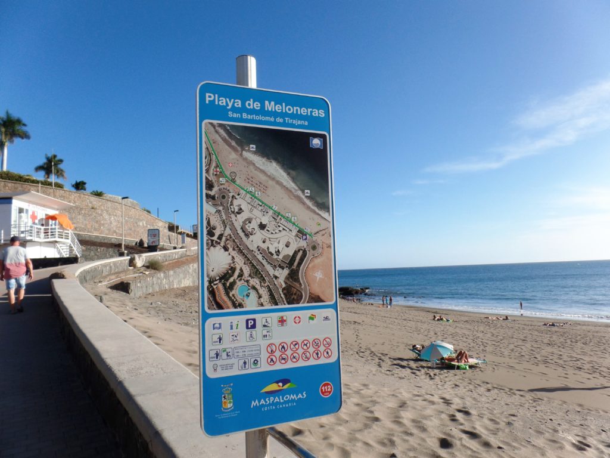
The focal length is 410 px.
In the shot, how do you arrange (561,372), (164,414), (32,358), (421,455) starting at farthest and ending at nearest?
(561,372)
(32,358)
(421,455)
(164,414)

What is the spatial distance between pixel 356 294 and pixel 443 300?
17896mm

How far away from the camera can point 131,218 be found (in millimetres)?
43000

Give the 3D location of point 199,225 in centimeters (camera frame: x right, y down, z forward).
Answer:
(-43, -2, 165)

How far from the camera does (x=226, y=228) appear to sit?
1713 mm

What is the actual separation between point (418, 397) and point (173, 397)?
4.59 metres

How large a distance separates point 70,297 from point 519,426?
7139 mm

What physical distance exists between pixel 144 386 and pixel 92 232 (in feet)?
127

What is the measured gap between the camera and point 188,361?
18.1 feet

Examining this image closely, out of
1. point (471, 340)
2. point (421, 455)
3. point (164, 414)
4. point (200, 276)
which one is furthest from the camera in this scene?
point (471, 340)

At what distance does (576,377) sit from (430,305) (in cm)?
3288

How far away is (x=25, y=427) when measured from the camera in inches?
129

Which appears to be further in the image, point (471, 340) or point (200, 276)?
point (471, 340)

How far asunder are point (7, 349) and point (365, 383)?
17.5 feet

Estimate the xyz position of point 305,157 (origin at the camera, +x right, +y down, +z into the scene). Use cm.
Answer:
(0, -34, 191)

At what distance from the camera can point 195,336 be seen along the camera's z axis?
774cm

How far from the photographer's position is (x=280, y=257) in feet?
5.98

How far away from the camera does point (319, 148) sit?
1.95 m

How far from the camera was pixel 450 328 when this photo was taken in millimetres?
22266

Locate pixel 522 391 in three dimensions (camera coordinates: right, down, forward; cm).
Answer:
(496, 370, 924)

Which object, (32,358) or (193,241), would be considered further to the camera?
(193,241)

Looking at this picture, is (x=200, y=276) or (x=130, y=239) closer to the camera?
(x=200, y=276)

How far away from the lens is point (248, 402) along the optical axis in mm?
1678
